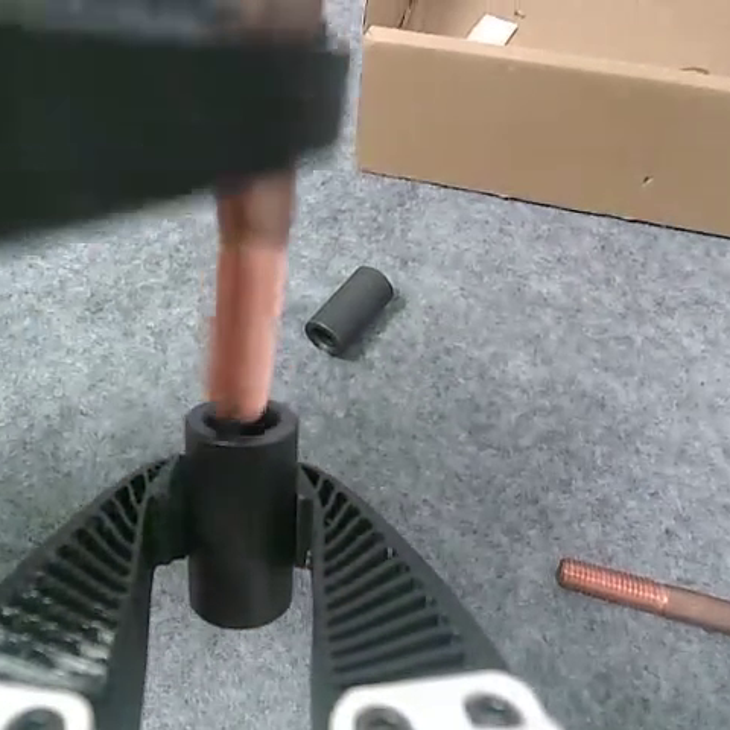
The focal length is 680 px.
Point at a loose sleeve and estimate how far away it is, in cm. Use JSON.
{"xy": [352, 309], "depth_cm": 25.5}
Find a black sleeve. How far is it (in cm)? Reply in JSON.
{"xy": [238, 533], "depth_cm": 11.0}
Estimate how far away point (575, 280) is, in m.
0.276
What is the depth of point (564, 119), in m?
0.258
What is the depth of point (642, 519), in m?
0.227
